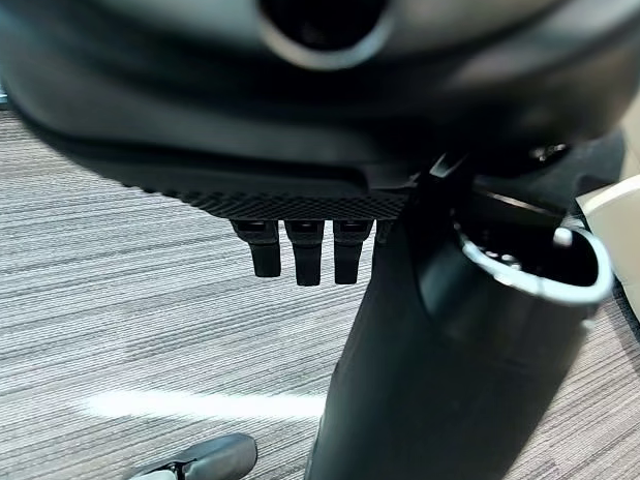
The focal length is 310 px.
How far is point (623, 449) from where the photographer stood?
2.224 feet

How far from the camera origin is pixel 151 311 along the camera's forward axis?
56.8cm

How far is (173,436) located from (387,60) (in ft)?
2.06

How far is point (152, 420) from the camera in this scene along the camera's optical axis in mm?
513

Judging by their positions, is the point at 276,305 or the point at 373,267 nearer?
the point at 373,267

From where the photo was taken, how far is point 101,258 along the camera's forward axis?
1.920 ft

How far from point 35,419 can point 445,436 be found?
0.67 m

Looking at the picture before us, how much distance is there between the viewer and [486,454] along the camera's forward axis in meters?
0.07

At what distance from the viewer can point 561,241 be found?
60mm

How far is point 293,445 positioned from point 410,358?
579 mm

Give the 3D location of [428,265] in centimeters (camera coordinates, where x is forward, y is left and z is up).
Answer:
(6.2, -2.2, -0.5)

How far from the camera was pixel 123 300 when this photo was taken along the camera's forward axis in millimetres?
567

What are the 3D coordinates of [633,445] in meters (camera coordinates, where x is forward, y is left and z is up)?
(0.689, -0.762, -0.499)

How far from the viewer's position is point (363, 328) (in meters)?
0.08

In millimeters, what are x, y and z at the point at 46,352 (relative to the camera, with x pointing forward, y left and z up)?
(522, 443, -182)

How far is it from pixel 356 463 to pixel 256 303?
540 millimetres

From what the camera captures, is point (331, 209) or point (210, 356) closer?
point (331, 209)

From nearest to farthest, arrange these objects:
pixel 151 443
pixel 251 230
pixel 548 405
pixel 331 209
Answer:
1. pixel 548 405
2. pixel 331 209
3. pixel 251 230
4. pixel 151 443

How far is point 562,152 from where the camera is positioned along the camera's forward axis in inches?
2.29

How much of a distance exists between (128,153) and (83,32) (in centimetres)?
2.1

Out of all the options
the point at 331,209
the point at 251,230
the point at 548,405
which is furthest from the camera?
the point at 251,230

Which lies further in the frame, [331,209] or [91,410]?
[91,410]

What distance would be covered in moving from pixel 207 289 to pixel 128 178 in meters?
0.57
